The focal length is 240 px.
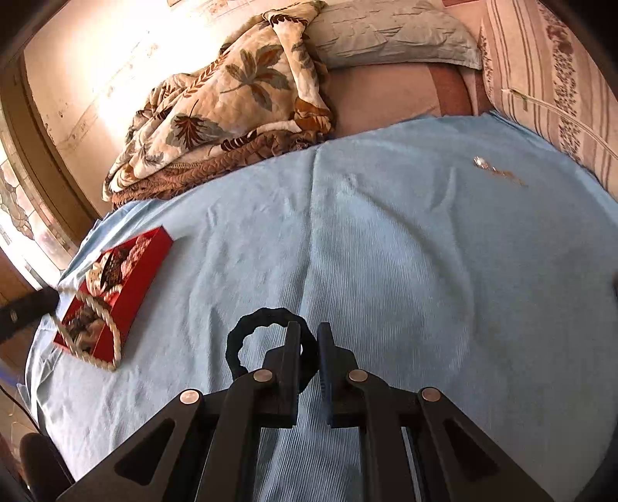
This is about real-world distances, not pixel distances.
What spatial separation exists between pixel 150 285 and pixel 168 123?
395mm

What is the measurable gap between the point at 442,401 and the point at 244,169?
514 mm

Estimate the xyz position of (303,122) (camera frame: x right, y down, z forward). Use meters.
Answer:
(-0.003, -0.294, 0.422)

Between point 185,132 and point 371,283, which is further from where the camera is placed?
point 185,132

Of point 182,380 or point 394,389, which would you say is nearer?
point 394,389

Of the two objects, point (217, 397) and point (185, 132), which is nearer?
point (217, 397)

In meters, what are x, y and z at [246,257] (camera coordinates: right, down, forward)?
(-0.065, -0.010, 0.255)

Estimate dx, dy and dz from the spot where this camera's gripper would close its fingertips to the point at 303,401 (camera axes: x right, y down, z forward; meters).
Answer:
(-0.002, 0.048, 0.003)

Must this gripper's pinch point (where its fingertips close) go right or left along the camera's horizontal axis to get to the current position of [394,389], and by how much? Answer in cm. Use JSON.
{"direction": "right", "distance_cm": 3.1}

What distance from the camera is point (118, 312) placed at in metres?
0.226

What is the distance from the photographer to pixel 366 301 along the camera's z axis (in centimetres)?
17.0

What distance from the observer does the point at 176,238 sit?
351mm

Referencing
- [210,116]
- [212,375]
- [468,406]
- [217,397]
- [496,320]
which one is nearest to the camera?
[217,397]

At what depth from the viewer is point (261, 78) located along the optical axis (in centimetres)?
35.5

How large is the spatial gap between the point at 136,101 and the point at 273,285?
1.034 metres

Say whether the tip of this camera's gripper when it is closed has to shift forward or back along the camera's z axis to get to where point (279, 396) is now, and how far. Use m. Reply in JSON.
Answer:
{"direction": "back", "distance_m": 0.058}

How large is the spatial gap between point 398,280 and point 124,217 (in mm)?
767

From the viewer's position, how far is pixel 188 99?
386mm

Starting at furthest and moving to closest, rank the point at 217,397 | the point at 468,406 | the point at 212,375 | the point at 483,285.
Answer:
the point at 212,375 → the point at 483,285 → the point at 468,406 → the point at 217,397

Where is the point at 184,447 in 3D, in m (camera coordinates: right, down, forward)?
(-0.033, 0.049, 0.044)

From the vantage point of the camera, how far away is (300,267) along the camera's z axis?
0.218m

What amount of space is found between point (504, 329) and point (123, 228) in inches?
29.86

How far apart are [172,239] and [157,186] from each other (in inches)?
13.42

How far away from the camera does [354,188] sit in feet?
0.899

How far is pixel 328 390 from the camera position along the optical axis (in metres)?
0.076

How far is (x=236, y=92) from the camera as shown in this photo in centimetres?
36.4

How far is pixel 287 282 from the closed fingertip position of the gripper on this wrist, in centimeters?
8.6
